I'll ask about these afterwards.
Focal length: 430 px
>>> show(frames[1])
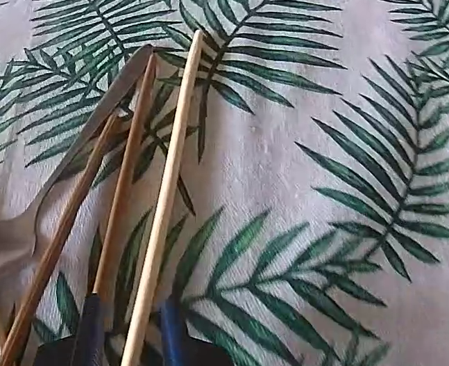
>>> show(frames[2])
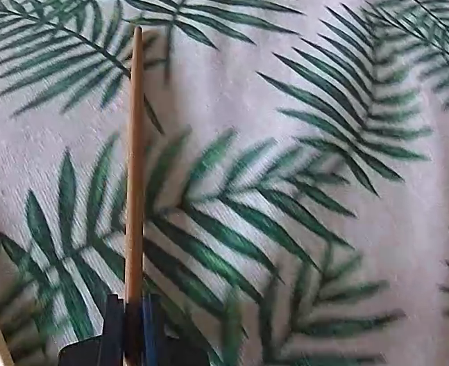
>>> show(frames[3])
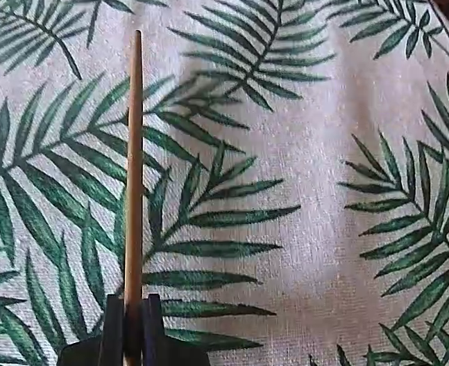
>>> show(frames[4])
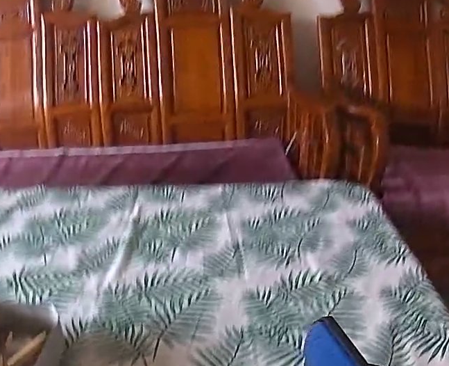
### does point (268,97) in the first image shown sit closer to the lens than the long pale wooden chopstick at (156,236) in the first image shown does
no

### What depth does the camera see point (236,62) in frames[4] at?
58.5 inches

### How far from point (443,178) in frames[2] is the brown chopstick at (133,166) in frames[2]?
5.1 inches

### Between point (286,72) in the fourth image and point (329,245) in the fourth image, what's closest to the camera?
point (329,245) in the fourth image

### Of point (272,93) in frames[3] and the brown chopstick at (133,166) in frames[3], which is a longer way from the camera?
point (272,93) in frames[3]

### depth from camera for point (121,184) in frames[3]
6.1 inches

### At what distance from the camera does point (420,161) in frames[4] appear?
52.5 inches

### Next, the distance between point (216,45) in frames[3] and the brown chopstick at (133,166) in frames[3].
3.3 inches

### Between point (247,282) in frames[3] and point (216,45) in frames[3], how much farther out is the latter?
2.3 inches

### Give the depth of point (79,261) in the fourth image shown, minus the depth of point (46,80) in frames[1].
18.4 inches

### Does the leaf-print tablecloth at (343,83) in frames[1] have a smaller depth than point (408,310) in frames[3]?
no

